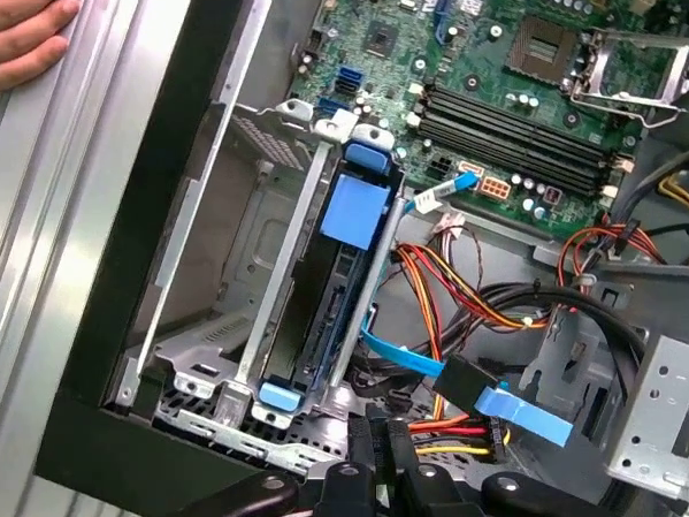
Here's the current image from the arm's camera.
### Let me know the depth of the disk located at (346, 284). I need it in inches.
Around 7.7 in.

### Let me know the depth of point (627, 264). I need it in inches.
Around 10.8 in.

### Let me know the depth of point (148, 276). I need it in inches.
Around 7.1 in.

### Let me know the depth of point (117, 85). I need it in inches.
Around 14.1 in.

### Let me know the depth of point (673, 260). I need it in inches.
Around 13.1 in.

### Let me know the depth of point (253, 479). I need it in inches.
Around 4.1 in.

